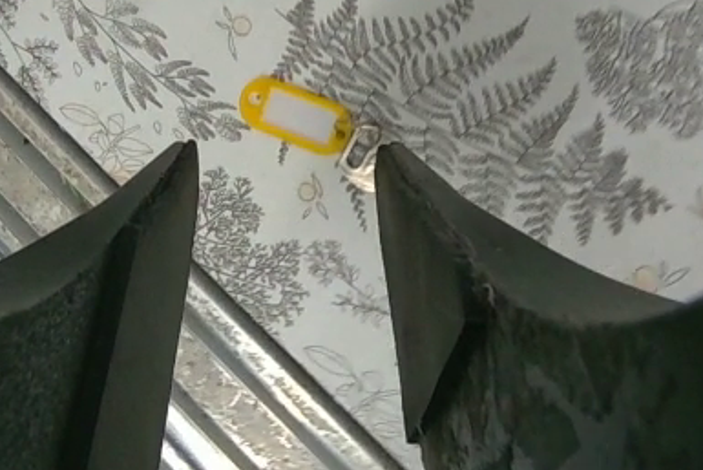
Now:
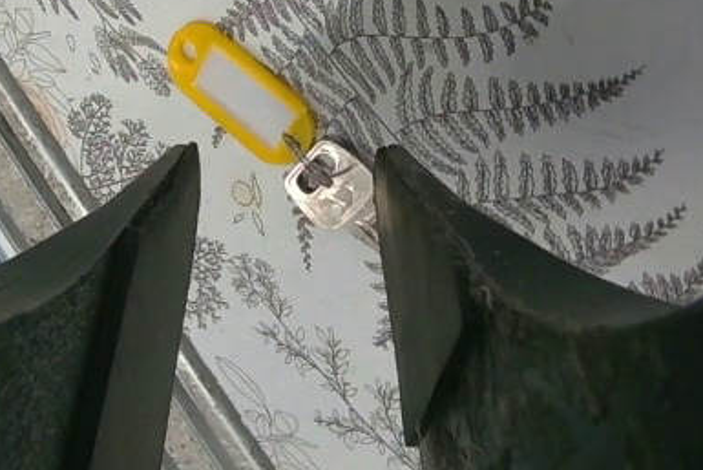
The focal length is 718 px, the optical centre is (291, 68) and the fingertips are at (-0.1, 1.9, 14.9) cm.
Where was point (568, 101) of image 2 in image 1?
[497, 47]
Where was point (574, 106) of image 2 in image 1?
[501, 49]
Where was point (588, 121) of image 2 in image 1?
[511, 55]
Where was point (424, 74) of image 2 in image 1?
[412, 60]
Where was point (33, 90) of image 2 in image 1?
[125, 176]
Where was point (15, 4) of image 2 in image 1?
[108, 113]
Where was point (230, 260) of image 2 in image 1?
[305, 251]
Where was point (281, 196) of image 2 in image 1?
[336, 180]
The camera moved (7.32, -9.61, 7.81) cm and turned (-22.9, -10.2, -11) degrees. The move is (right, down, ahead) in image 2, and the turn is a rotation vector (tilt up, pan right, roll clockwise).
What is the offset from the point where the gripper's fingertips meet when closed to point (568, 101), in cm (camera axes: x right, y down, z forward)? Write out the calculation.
Match in image 1: (497, 47)
Lens distortion: small
Without the rotation = (497, 47) rotated by (22.9, 10.2, 11) degrees = (703, -210)
Parallax in y = -210 - 101 = -311 px
Pixels from centre = -210 - 68 = -278 px
Depth = (focal length * move down - pixels from centre * move ahead) / parallax = (718 * (-9.61) - (-278) * 7.81) / (-311) = (-6899.98 - (-2171.18)) / (-311) = -4728.8 / (-311) = 15.2 cm
Right of the camera = (x - centre x) * depth / focal length = (568 - 291) * 15.2 / 718 = 5.9 cm
Down from the camera = (y - centre y) * depth / focal length = (101 - 68) * 15.2 / 718 = 0.7 cm
From the fingertips = (right, down, depth) - fingertips = (5.9, 0.7, 15.2) - (-0.1, 1.9, 14.9) = (6.0, -1.2, 0.3) cm
If I closed now, would that point be between the fingertips? no
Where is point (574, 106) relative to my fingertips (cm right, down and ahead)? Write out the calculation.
Match in image 1: (501, 49)
Lens distortion: small
Without the rotation = (501, 49) rotated by (22.9, 10.2, 11) degrees = (707, -207)
Parallax in y = -207 - 106 = -313 px
Pixels from centre = -207 - 68 = -275 px
Depth = (focal length * move down - pixels from centre * move ahead) / parallax = (718 * (-9.61) - (-275) * 7.81) / (-313) = (-6899.98 - (-2147.75)) / (-313) = -4752.23 / (-313) = 15.2 cm
Right of the camera = (x - centre x) * depth / focal length = (574 - 291) * 15.2 / 718 = 6.0 cm
Down from the camera = (y - centre y) * depth / focal length = (106 - 68) * 15.2 / 718 = 0.8 cm
From the fingertips = (right, down, depth) - fingertips = (6.0, 0.8, 15.2) - (-0.1, 1.9, 14.9) = (6.1, -1.1, 0.3) cm
If I closed now, would that point be between the fingertips? no
